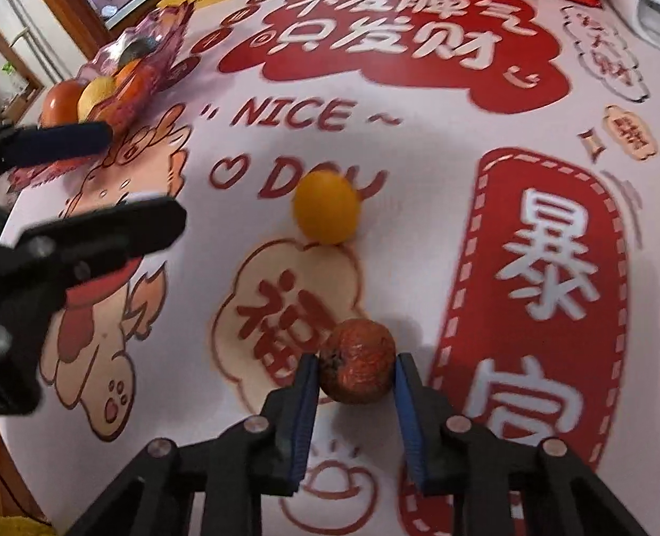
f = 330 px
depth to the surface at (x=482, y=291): 13.4 centimeters
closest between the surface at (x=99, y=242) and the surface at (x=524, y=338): the surface at (x=99, y=242)
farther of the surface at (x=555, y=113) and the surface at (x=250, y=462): the surface at (x=555, y=113)
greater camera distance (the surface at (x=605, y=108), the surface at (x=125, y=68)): the surface at (x=125, y=68)
